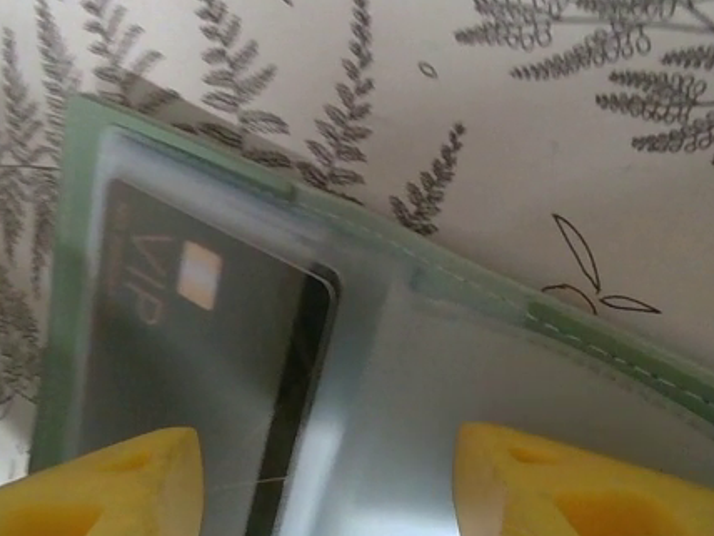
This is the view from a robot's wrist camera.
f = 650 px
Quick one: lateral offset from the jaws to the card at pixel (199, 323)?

My estimate is 1.0 inches left.

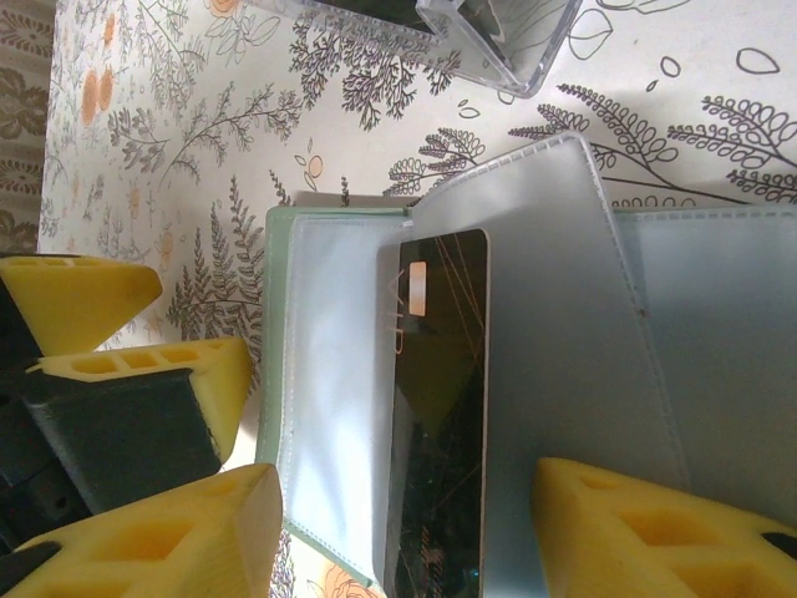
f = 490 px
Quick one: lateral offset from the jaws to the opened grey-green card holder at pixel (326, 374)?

My estimate is 0.9 inches left.

